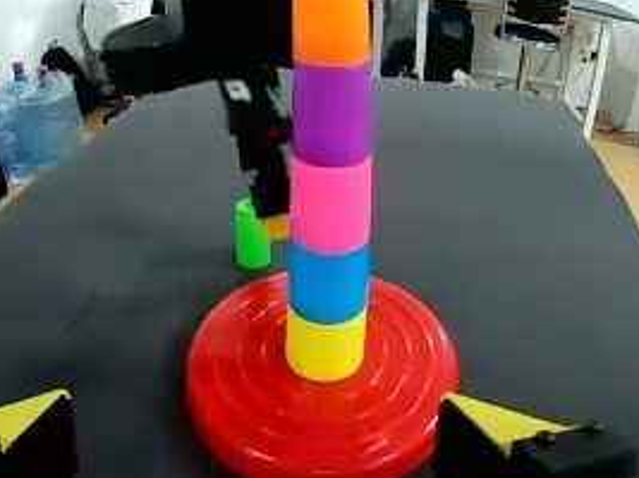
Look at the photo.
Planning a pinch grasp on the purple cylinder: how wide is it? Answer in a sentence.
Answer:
The width across the purple cylinder works out to 3.3 centimeters.
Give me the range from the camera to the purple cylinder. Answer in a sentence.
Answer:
The depth of the purple cylinder is 19.7 centimeters.
